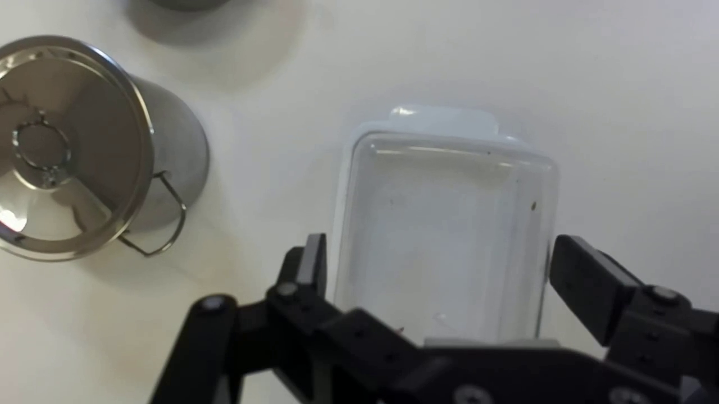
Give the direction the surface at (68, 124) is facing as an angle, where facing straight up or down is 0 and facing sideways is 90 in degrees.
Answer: 4°.
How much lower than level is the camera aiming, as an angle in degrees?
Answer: 84°.
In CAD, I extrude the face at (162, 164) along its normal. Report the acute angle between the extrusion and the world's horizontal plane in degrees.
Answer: 8°.
